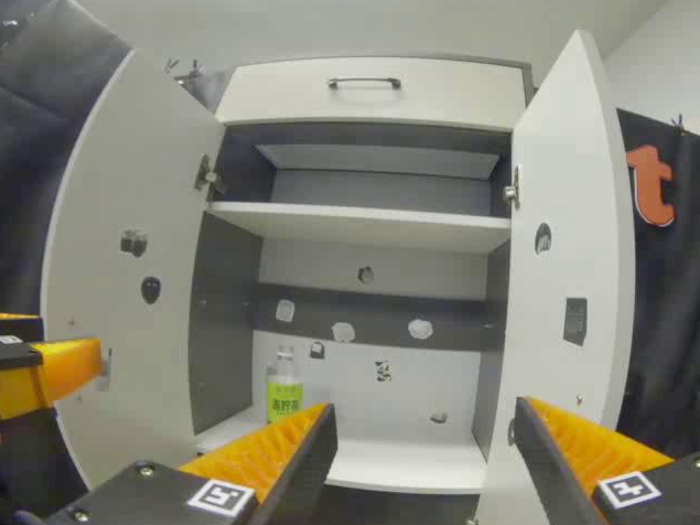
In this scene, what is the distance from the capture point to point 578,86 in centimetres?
22.4

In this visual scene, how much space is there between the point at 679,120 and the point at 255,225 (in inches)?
54.73

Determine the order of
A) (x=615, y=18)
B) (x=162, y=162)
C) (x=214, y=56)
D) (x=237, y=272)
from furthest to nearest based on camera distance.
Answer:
(x=214, y=56), (x=615, y=18), (x=237, y=272), (x=162, y=162)

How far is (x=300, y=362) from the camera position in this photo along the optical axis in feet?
2.364

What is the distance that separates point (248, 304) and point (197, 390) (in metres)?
0.241

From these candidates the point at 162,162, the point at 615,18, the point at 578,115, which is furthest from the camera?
the point at 615,18

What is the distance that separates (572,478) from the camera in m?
0.069

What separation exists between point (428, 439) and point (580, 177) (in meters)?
0.634

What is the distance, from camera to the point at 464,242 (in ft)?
1.891

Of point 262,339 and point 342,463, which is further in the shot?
point 262,339

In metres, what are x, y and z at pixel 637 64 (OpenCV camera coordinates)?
(1.549, -1.314, 1.194)

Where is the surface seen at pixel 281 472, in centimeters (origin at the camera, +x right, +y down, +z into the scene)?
(-2.5, 7.4, 9.3)

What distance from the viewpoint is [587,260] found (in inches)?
8.52

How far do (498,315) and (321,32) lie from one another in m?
2.229

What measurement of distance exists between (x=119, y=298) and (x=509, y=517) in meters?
0.517

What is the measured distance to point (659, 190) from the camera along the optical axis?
28.15 inches

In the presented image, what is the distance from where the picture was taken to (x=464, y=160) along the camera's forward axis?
60.9 centimetres

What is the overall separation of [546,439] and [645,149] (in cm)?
112.8

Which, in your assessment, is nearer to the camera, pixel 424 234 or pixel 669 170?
pixel 424 234

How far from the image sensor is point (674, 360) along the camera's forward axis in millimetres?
657

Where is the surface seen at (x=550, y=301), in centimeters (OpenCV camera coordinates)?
(17.9, 4.1, 28.0)

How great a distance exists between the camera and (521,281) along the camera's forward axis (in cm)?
37.2
